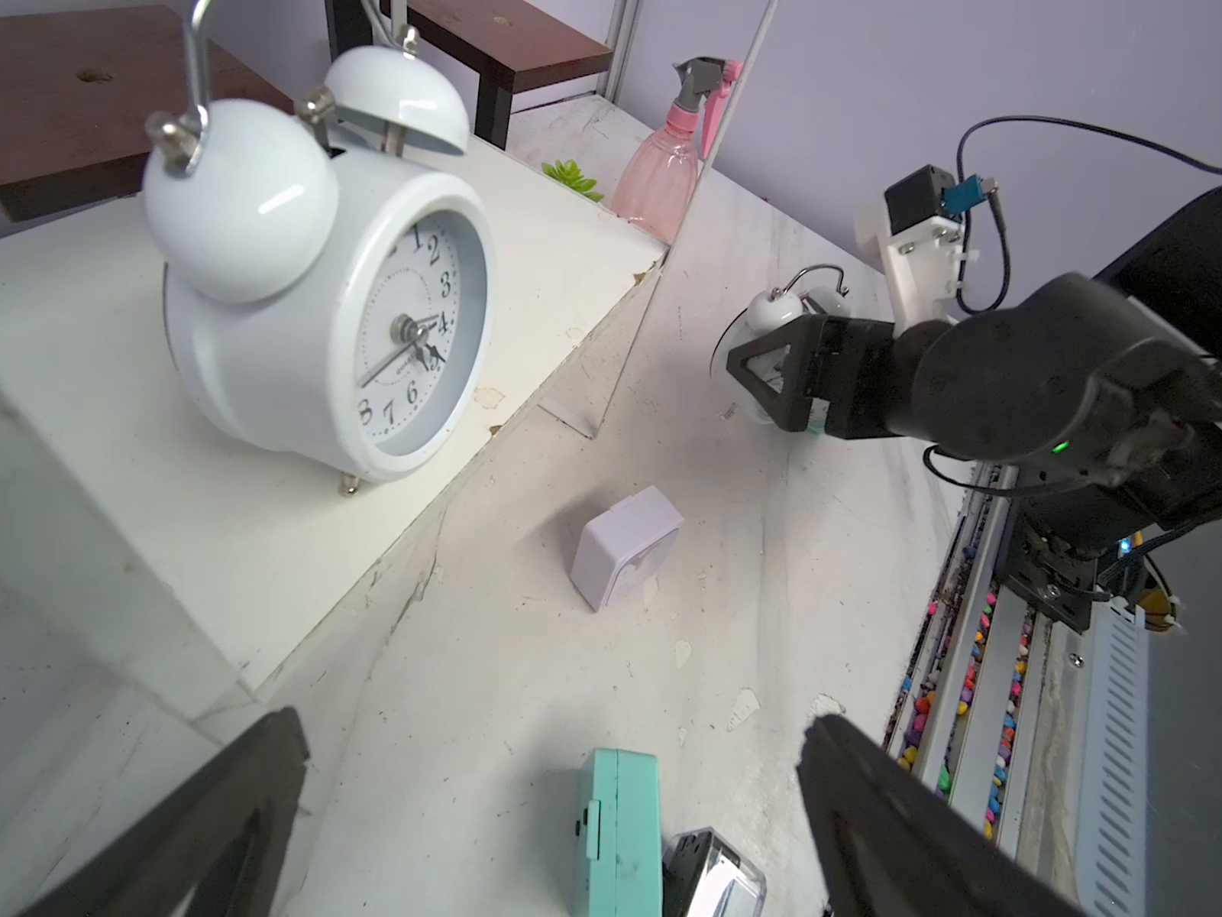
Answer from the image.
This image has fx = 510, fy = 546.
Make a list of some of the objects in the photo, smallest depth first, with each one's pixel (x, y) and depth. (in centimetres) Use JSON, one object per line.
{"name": "teal box", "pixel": [619, 856], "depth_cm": 21.5}
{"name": "silver black object", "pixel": [705, 876], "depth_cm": 21.9}
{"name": "small white square clock", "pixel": [622, 548], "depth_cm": 29.7}
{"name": "brown wooden stool", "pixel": [513, 46], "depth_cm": 43.0}
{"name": "pink spray bottle", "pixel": [654, 191], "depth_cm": 55.2}

